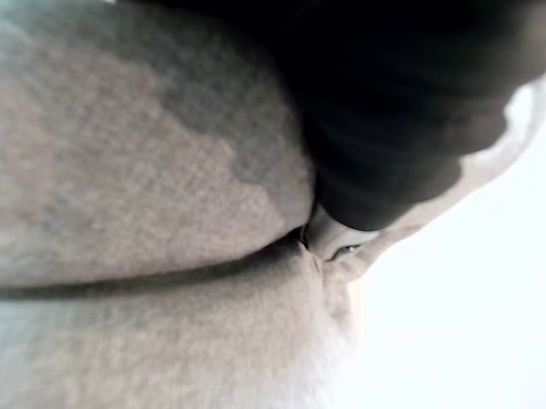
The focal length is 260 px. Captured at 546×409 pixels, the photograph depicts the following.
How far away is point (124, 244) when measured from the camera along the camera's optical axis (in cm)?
6.6

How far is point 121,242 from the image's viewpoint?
0.216ft

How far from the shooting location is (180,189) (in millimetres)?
64

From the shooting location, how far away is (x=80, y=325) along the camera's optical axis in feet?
0.215

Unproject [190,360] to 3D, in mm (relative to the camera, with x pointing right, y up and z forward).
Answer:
(-26, -43, 74)

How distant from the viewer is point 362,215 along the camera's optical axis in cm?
7.7

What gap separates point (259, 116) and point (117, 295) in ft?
0.206

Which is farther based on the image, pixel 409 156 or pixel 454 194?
pixel 454 194

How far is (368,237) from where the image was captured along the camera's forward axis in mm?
86

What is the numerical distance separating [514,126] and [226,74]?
7.8cm

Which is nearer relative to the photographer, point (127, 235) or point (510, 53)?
point (510, 53)

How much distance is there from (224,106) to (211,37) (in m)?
0.015

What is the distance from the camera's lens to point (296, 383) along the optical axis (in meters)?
0.086

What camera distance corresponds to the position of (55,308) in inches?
2.60

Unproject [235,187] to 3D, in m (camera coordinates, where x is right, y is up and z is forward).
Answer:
(-0.012, 0.006, 0.068)

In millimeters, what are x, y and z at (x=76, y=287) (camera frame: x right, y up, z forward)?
(-56, -21, 71)

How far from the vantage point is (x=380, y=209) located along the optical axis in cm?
7.5

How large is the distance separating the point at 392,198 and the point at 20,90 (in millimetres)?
86

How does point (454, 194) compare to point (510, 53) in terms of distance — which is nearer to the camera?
point (510, 53)

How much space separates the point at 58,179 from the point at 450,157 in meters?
0.091
